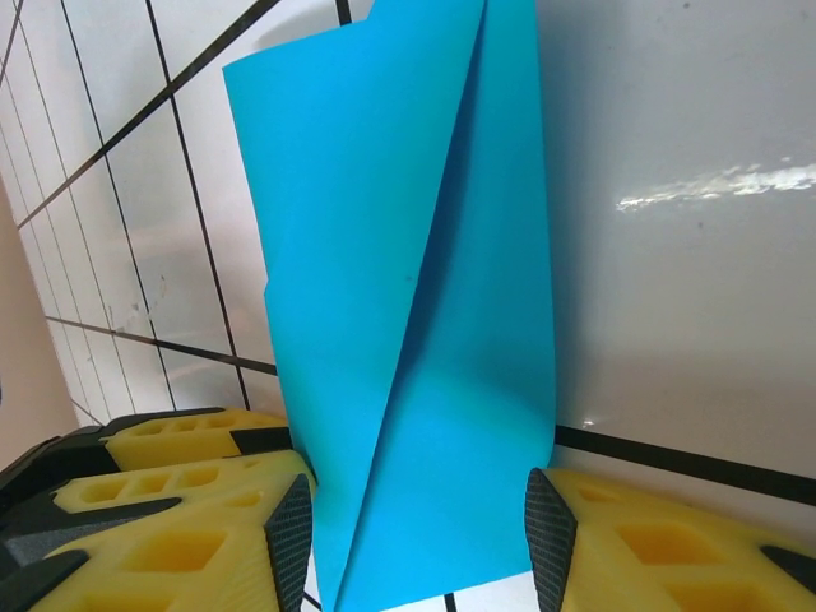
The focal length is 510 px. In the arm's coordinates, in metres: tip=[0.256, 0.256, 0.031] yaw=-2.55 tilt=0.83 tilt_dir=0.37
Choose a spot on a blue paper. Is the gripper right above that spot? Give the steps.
Blue paper: pixel (389, 128)
Going straight down, the gripper lands at: (476, 461)
Error right in the picture: about -0.016 m
Error up in the picture: about 0.065 m
Picture right, in the arm's axes = (cos(yaw), sin(yaw)) = (cos(-2.55), sin(-2.55)) = (-0.830, -0.558)
Picture up, in the arm's axes = (-sin(yaw), cos(yaw)) = (0.558, -0.830)
Move = error right * picture right + error up * picture up = -0.016 * (-0.830, -0.558) + 0.065 * (0.558, -0.830) = (0.050, -0.045) m
Target = tip + move = (0.256, 0.256) + (0.050, -0.045) = (0.306, 0.211) m
Distance to move = sqrt(0.050^2 + (-0.045)^2) = 0.067 m
Lined up (within 0.02 m)? 0.067 >= 0.02, so no
